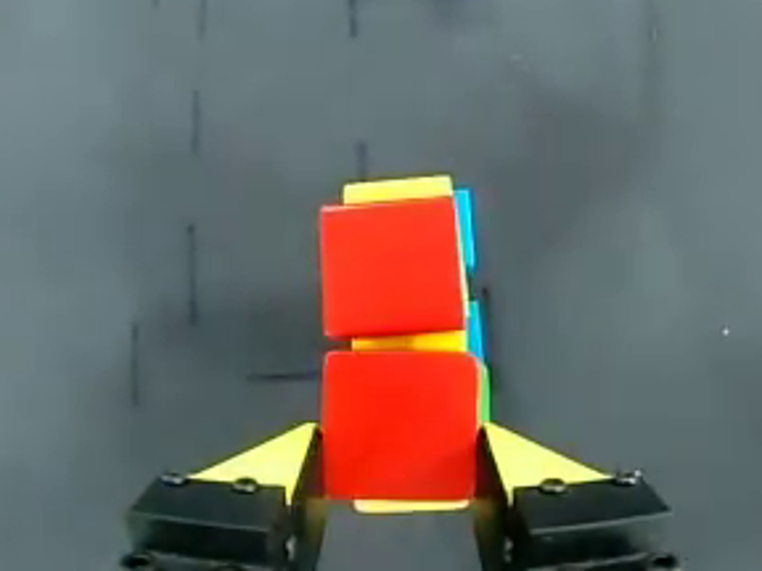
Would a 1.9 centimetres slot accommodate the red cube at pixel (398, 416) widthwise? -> no
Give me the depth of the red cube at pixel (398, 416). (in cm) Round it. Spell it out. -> eleven centimetres
